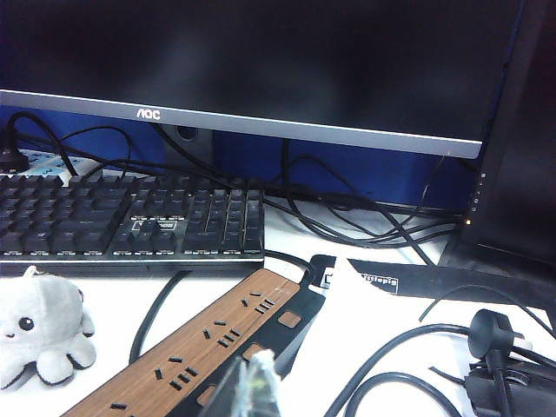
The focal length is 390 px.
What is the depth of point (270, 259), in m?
0.43
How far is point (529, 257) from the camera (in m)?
0.40
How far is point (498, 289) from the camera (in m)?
0.38
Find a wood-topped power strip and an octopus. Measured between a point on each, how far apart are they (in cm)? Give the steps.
Wood-topped power strip: at (201, 348), depth ≈ 26.4 cm
Octopus: at (39, 334), depth ≈ 26.3 cm
Difference in the image plane ≈ 10.8 cm
Depth difference = 26.4 - 26.3 = 0.1 cm
Distance = √(difference in the image plane² + depth difference²) = √(10.8² + 0.1²) = 10.8 cm
